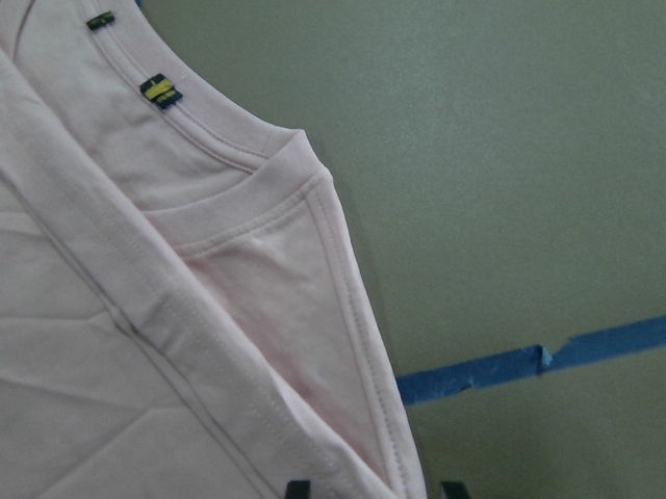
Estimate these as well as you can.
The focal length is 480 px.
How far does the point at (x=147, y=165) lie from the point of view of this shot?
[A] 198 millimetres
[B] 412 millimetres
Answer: A
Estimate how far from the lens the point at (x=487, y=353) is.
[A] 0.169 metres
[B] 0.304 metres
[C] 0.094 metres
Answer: A
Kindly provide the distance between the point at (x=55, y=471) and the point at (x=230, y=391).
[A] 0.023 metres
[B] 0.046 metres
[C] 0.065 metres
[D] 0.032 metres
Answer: C
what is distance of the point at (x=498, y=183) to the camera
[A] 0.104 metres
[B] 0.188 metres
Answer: B
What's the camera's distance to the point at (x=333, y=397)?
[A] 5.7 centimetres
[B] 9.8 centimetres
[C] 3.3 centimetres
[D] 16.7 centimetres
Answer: D
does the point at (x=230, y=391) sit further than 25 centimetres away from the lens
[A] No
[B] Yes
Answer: A
